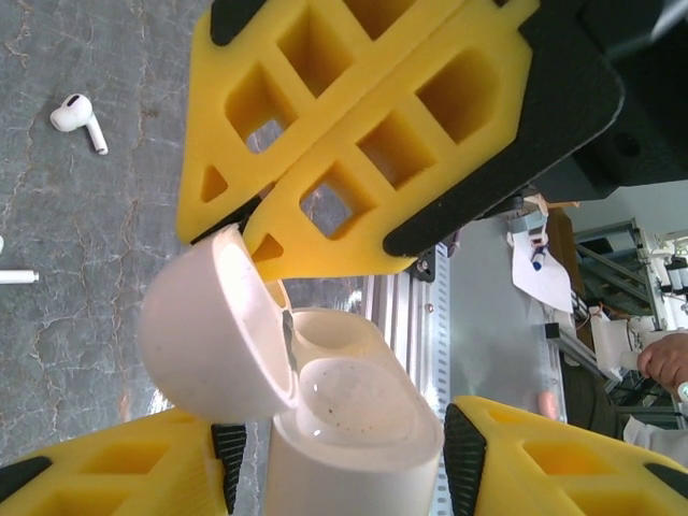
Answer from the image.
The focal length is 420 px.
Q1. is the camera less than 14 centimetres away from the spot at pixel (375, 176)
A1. yes

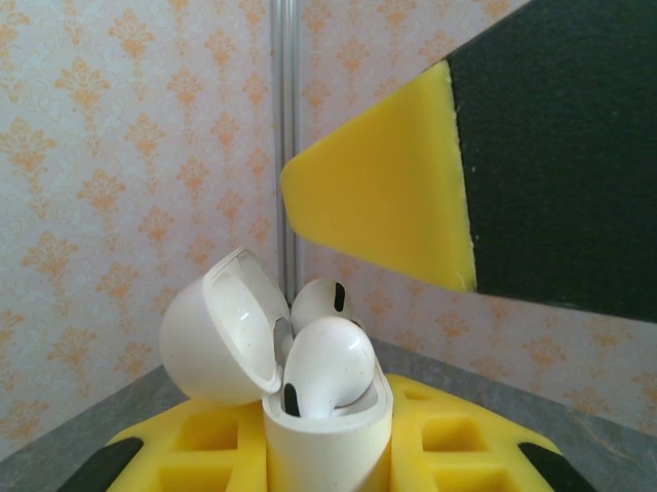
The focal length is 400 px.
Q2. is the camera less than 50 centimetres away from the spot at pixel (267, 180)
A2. no

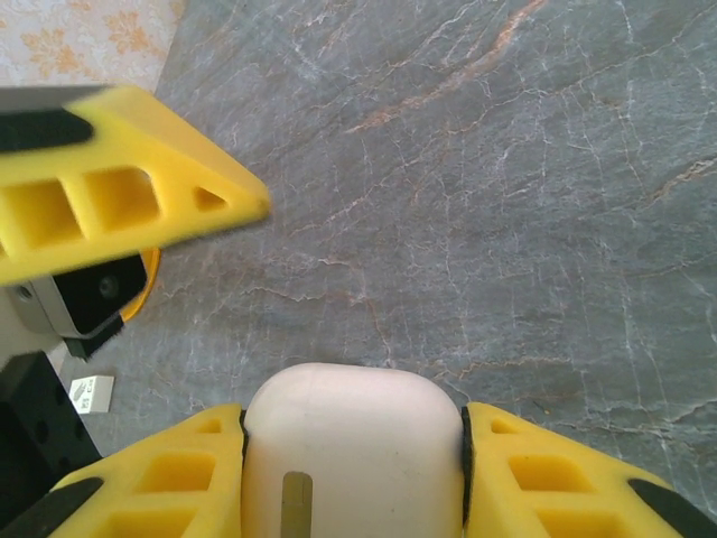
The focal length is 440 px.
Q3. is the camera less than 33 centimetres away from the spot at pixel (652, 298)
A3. yes

